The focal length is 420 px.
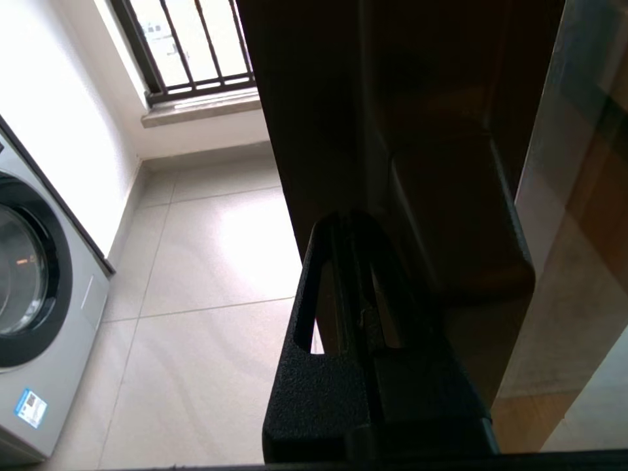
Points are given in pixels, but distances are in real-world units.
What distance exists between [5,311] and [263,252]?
80.3 centimetres

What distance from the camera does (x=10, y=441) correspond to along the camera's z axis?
1040 millimetres

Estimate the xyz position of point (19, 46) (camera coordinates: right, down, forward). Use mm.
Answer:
(-933, -599, 1316)

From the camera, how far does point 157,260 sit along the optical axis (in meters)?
1.645

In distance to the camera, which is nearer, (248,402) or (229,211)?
(248,402)

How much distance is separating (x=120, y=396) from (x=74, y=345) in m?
0.219

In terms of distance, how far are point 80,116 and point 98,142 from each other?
0.137 metres

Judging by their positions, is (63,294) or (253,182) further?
(253,182)

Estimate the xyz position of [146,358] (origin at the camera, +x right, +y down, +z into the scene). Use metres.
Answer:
(-0.543, 0.397, 1.355)

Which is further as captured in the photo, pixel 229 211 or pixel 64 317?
pixel 229 211

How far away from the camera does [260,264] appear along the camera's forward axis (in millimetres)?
1542

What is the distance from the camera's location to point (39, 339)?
1.123 metres

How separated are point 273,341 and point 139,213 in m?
0.930

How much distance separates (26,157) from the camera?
1.249m

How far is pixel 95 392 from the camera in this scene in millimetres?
1298

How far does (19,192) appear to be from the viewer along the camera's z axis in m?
1.136

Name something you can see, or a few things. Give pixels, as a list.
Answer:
- dark handle (464, 215)

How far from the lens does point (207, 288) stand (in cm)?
150.7
